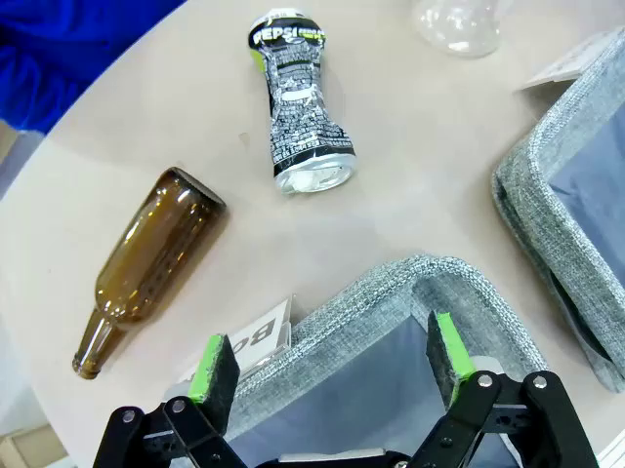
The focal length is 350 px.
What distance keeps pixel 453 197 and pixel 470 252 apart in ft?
0.134

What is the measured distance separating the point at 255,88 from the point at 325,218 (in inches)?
4.89

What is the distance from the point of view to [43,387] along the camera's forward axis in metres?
0.284

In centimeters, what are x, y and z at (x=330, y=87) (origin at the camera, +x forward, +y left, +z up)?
(26.1, -1.4, 11.9)

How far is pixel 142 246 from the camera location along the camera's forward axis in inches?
8.50

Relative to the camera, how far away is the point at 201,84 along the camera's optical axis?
27.8 cm

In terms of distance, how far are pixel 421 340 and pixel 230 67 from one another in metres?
0.266

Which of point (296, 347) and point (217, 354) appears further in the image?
point (296, 347)

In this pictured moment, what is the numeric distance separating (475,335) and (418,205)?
9.9 cm

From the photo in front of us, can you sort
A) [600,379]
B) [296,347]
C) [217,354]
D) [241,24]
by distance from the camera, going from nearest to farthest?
[217,354] → [296,347] → [600,379] → [241,24]

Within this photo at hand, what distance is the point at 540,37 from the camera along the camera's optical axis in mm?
236

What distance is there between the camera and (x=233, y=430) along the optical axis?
237 millimetres

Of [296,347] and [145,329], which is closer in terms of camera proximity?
[296,347]

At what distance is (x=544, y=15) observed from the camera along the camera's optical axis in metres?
0.236

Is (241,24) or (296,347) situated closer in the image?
(296,347)

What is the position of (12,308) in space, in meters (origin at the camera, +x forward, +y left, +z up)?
(0.298, 0.348, -0.080)

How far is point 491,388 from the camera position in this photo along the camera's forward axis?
0.280 feet

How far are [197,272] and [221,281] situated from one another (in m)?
0.021

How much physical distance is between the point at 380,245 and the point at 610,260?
190 millimetres

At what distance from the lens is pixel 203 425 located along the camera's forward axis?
84 mm

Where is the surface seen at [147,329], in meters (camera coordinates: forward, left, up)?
(0.266, 0.137, -0.074)

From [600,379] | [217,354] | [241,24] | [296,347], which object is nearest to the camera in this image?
[217,354]

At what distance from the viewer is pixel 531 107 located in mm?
234
